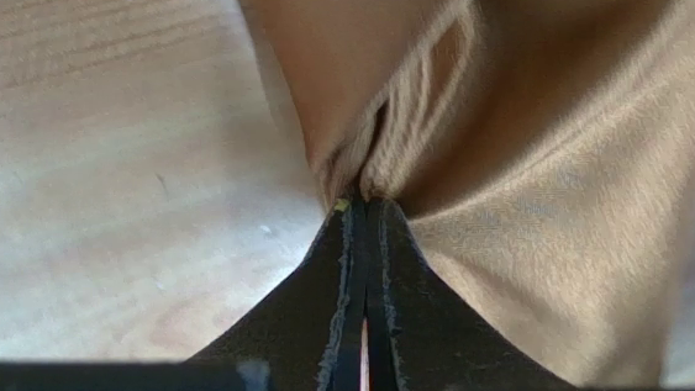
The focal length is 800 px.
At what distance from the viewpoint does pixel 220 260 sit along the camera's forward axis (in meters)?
0.154

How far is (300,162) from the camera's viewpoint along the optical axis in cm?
14.8

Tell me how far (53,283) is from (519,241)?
9.1 centimetres

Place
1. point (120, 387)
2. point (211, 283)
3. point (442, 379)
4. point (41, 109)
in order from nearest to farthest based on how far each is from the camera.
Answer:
point (120, 387) < point (442, 379) < point (41, 109) < point (211, 283)

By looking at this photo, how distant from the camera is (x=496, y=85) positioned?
0.497ft

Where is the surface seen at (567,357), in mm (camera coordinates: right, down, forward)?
(53, 39, 198)

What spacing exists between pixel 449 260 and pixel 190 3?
75 mm

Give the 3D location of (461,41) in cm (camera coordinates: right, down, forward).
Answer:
(2.1, -2.8, 14.3)

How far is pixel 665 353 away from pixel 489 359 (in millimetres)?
177

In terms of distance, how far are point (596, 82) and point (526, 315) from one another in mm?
59

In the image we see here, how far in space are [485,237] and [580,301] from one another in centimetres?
3.9

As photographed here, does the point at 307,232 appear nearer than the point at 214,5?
No

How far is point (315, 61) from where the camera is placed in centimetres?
13.1

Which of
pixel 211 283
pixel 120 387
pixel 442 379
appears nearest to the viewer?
pixel 120 387

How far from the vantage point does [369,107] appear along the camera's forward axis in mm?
135

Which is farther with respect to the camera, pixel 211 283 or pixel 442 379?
pixel 211 283

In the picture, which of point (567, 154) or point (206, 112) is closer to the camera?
point (206, 112)

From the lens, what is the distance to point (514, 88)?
5.96 inches

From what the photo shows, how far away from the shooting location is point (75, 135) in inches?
5.02

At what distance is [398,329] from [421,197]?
0.069 metres

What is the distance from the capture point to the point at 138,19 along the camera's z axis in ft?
0.394

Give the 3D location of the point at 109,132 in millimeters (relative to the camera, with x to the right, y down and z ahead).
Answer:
(-38, -10, 130)

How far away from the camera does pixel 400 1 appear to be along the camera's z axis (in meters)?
0.127
